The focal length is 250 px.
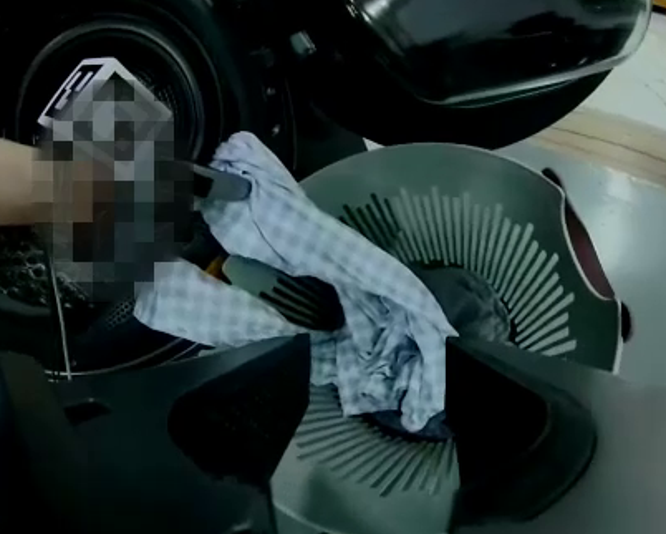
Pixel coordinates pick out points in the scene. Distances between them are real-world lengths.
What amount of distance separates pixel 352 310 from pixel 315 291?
0.299ft

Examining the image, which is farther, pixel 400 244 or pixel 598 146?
pixel 598 146

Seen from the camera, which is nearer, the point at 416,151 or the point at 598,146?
the point at 416,151

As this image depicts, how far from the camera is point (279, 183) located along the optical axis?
0.840ft

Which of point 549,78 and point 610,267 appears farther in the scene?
point 610,267

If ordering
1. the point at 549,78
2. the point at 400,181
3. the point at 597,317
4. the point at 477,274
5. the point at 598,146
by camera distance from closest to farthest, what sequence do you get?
1. the point at 597,317
2. the point at 549,78
3. the point at 400,181
4. the point at 477,274
5. the point at 598,146

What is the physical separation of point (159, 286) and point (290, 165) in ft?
0.653

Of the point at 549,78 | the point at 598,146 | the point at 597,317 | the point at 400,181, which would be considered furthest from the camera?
the point at 598,146

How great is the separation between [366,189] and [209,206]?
0.189 metres

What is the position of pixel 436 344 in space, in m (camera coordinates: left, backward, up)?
(-0.112, -0.263, -0.089)

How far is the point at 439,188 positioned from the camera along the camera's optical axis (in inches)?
10.38

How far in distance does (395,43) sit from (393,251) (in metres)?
0.315

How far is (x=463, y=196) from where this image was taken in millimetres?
252

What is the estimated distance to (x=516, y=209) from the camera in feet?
0.659

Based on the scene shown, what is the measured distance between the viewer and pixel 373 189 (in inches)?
11.90

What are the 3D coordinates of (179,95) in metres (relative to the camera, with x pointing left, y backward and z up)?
(0.404, -0.499, 0.401)

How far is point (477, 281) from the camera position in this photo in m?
0.330

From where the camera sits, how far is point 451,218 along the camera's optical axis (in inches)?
11.66

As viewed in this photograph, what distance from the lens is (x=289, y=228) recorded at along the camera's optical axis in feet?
0.858

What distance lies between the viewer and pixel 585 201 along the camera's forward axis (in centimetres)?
35.2

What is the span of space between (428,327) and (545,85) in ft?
0.926

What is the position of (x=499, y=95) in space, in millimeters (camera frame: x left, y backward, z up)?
(-149, -161, 154)

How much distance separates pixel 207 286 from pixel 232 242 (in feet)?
0.179
